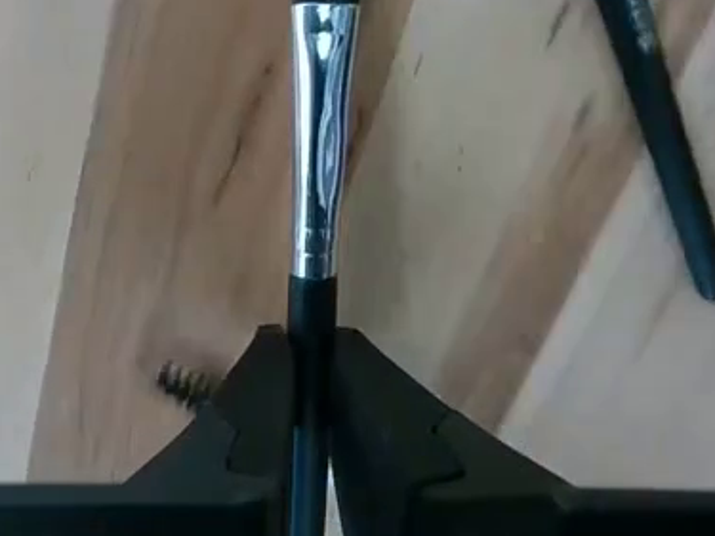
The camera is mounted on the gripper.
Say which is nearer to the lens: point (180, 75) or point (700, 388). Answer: Closer: point (180, 75)
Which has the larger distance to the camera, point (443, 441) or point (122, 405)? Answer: Point (122, 405), it's more distant.
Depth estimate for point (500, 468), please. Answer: Approximately 6.5 cm.
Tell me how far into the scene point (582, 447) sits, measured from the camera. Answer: Estimated at 12.9 cm.
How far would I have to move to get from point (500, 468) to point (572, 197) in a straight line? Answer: About 5.9 cm, straight-line.
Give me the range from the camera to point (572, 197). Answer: It's 11.0 cm away.
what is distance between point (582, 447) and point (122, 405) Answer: The distance is about 9.0 cm.
